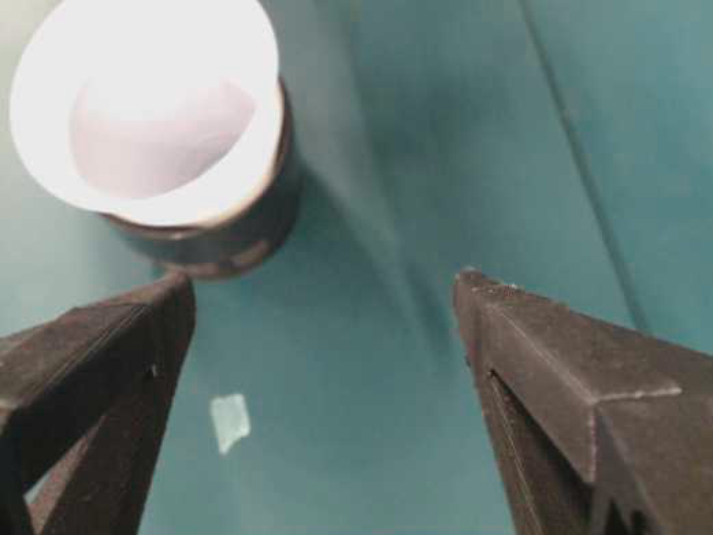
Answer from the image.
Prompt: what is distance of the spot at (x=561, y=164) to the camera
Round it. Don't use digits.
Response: thirty-four centimetres

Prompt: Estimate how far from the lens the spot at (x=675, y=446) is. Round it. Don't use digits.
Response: eight centimetres

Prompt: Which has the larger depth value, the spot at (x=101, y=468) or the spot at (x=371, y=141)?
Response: the spot at (x=371, y=141)

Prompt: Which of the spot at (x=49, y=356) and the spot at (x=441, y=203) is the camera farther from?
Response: the spot at (x=441, y=203)

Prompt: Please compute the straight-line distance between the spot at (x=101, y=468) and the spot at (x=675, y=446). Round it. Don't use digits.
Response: eight centimetres

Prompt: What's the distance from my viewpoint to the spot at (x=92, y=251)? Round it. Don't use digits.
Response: thirty-three centimetres

